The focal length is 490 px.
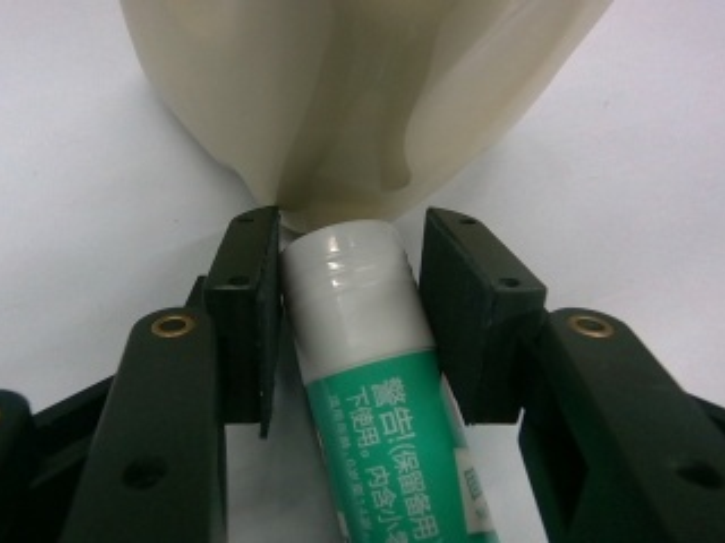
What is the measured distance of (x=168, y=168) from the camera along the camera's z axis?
0.12 m

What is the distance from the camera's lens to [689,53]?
0.17 meters

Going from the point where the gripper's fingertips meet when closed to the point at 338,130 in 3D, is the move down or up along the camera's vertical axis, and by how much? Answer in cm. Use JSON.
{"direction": "up", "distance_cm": 2.4}

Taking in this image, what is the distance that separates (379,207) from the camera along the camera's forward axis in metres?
0.10

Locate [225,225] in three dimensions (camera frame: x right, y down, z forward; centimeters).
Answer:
(-3.4, -1.1, 11.7)

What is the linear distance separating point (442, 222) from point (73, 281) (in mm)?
81

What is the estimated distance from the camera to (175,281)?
0.11m

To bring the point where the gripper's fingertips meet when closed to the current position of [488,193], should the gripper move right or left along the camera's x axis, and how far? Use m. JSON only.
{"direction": "right", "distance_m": 0.034}

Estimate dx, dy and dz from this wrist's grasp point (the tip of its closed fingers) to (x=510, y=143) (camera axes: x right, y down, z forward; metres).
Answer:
(0.042, -0.039, 0.032)

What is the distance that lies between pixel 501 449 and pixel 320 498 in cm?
4.0

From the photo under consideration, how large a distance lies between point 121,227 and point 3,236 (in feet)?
0.09

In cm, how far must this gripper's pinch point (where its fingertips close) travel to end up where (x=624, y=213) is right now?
7.9

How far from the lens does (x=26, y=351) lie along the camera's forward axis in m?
0.10

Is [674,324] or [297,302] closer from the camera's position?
[297,302]

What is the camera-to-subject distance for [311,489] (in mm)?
98

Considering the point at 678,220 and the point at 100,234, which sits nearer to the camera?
the point at 100,234

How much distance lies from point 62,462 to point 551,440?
6.4 centimetres

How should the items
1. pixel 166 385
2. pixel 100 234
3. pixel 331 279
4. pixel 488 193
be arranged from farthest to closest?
pixel 488 193, pixel 100 234, pixel 331 279, pixel 166 385

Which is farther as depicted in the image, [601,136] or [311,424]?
[601,136]

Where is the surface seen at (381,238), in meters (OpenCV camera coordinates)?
(0.003, -0.006, 0.093)

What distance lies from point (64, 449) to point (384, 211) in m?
0.07

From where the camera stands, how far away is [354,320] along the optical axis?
8.4 centimetres

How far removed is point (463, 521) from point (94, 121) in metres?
0.12

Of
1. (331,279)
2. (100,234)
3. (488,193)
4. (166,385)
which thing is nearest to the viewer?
(166,385)

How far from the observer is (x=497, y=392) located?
7.8 cm

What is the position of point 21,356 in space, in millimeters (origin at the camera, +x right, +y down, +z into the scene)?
(-72, 18, 97)

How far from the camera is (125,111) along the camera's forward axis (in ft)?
0.41
